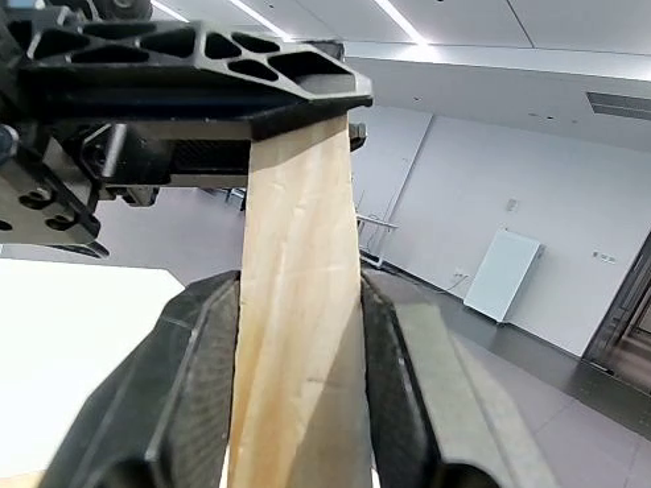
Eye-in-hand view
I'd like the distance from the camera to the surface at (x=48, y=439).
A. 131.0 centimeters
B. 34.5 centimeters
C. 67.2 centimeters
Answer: B
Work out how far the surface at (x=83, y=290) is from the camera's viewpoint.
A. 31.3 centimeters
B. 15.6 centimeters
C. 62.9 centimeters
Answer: C
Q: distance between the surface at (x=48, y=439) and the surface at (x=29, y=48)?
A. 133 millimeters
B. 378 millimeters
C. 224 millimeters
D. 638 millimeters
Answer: B
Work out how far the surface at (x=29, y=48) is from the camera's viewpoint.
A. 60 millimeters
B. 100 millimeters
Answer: B
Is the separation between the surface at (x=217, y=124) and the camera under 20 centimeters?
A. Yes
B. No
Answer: A
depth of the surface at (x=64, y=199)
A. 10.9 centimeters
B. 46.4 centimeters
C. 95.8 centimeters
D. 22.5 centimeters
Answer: A
